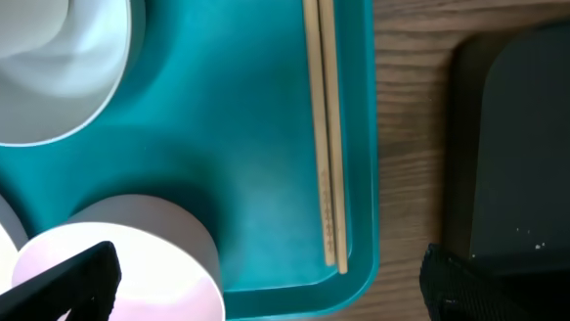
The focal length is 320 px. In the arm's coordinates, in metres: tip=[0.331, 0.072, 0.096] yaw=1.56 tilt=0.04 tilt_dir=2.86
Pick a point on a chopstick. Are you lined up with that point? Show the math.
Chopstick: at (322, 163)
Going straight down, the gripper lands at: (267, 136)
Error right in the picture ≈ 0.033 m
Error up in the picture ≈ -0.017 m
Picture right, in the arm's axes = (cos(yaw), sin(yaw)) = (cos(1.56), sin(1.56)) = (0.011, 1.000)
Picture up, in the arm's axes = (-sin(yaw), cos(yaw)) = (-1.000, 0.011)
Move = error right × picture right + error up × picture up = 0.033 × (0.011, 1.000) + (-0.017) × (-1.000, 0.011) = (0.017, 0.033) m
New position = tip + move = (0.331, 0.072) + (0.017, 0.033) = (0.348, 0.105) m
Distance to move = √(0.017² + 0.033²) = 0.037 m
Lined up (within 0.02 m)? 0.037 ≥ 0.02, so no
